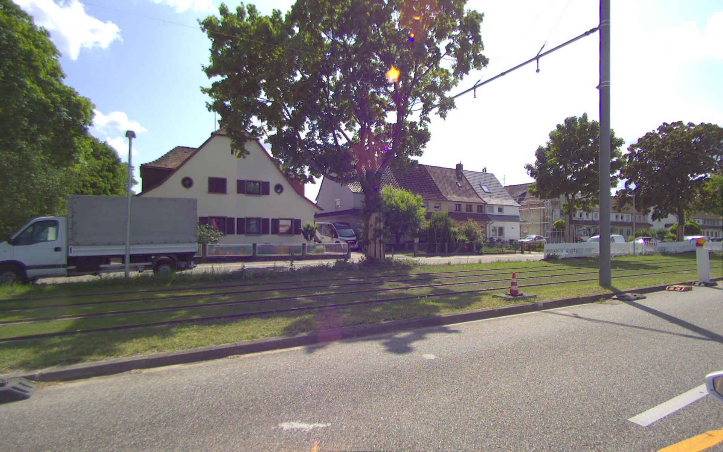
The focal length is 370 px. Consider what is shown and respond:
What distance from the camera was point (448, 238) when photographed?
30.7 m

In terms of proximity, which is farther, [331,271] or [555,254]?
[555,254]

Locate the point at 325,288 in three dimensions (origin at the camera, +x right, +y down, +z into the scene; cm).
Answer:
(-107, 159, 1022)

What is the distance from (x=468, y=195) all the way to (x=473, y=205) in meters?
1.37

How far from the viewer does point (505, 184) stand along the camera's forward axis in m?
62.0

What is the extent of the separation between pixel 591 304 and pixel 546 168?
66.8ft

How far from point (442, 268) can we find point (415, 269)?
1.21m

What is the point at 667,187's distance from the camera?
3343 centimetres

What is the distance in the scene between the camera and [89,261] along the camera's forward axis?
11.9 m

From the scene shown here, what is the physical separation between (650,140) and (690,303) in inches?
1306

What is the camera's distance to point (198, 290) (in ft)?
32.0

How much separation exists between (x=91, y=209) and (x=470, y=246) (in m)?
26.9

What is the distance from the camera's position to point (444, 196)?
44.2 m

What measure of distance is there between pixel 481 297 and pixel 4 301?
10654 mm

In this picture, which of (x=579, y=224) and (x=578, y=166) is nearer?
(x=578, y=166)

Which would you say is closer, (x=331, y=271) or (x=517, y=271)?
(x=331, y=271)

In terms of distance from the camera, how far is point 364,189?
18063mm

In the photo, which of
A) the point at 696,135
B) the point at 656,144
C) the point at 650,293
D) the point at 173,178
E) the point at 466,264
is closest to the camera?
the point at 650,293

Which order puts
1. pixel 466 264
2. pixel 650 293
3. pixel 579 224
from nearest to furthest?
pixel 650 293, pixel 466 264, pixel 579 224

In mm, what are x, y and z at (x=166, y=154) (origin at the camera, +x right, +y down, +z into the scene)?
(-14947, -5413, 28050)

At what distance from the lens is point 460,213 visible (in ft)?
147

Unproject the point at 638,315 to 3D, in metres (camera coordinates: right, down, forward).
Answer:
(5.26, 1.59, 7.11)

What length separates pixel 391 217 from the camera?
3431 centimetres
